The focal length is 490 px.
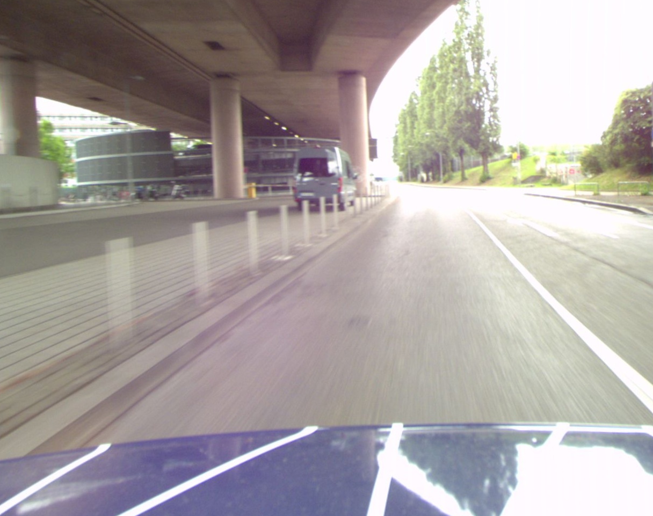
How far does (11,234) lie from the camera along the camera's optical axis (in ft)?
45.6

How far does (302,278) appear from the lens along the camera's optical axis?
8113mm

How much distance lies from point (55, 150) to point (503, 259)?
75.2m

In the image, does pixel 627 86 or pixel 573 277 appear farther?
pixel 627 86

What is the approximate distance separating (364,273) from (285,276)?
4.91 ft

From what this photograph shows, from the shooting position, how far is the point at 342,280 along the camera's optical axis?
26.6ft

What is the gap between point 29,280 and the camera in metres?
8.31

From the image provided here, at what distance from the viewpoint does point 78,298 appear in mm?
7241

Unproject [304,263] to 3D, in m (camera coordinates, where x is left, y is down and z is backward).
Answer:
(0.31, 0.07, -8.89)

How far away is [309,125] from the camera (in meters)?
65.3

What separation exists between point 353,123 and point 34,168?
1858 centimetres

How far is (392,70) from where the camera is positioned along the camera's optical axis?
43047mm

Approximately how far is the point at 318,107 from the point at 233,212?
31.8m

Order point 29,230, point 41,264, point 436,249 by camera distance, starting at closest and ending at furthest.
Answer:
point 41,264 < point 436,249 < point 29,230

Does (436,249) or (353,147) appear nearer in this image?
(436,249)

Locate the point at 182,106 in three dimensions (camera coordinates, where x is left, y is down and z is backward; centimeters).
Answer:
(1451, -1586, -5167)

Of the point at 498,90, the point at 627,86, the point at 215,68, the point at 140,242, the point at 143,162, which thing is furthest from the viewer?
the point at 498,90

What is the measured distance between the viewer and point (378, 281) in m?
7.78

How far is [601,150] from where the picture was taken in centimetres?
3144

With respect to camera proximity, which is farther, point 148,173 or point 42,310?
point 148,173

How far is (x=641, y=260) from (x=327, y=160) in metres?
12.8

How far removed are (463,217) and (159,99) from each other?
3759 cm

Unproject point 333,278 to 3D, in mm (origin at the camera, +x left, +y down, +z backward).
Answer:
(-185, 318, -8262)
